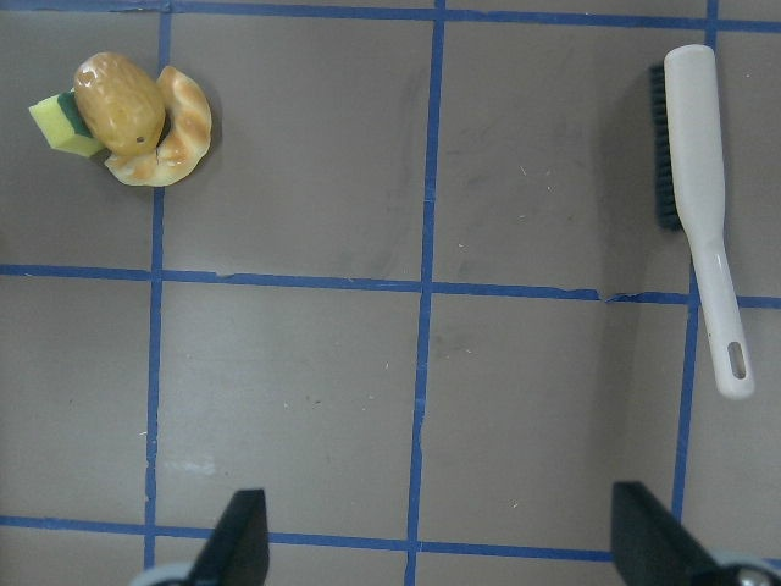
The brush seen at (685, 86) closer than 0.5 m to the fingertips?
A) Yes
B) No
A
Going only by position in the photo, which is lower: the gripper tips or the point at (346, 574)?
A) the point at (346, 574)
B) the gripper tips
A
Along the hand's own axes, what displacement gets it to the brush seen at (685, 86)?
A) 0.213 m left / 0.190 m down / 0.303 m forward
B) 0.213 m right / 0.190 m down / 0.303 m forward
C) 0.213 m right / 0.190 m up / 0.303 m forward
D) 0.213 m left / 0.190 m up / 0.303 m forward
C
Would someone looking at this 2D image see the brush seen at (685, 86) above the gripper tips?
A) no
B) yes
B
